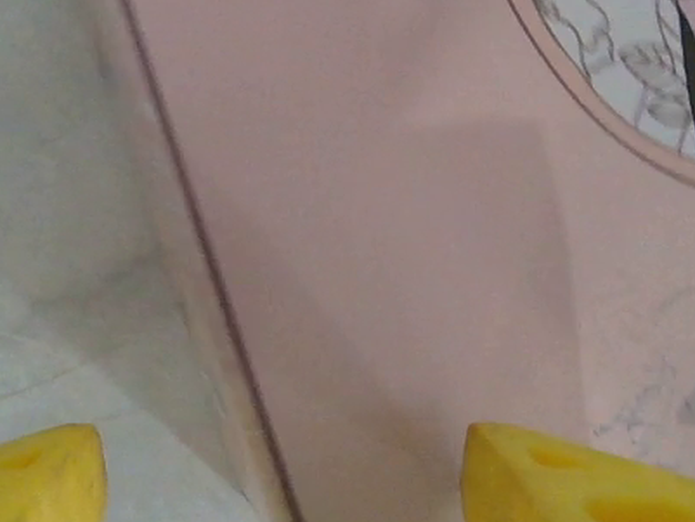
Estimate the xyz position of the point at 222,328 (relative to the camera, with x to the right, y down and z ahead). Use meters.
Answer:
(-0.017, 0.009, 0.092)

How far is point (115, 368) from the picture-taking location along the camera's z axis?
0.546 ft

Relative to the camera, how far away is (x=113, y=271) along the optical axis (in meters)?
0.167

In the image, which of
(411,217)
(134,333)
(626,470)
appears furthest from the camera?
(134,333)

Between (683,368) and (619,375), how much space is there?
1.2 centimetres

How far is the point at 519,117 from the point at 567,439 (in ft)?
0.161

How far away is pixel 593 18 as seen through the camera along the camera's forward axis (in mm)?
112

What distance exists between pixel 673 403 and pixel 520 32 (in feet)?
0.206

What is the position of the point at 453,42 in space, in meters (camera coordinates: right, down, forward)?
(0.016, -0.033, 0.104)

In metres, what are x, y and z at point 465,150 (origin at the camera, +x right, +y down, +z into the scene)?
(0.018, -0.017, 0.104)

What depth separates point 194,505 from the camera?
0.563ft

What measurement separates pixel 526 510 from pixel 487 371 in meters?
0.028

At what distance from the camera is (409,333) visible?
0.326 feet

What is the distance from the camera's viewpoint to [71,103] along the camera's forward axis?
165 millimetres

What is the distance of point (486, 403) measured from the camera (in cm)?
10.3

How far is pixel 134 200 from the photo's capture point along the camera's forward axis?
16.9 cm

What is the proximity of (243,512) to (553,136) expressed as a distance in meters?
0.122

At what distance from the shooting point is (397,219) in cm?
10.0

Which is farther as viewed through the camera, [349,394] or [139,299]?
[139,299]

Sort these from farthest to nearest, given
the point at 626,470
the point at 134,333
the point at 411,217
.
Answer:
1. the point at 134,333
2. the point at 411,217
3. the point at 626,470

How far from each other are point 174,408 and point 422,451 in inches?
3.55

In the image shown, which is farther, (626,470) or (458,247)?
(458,247)

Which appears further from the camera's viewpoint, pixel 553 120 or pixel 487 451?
pixel 553 120
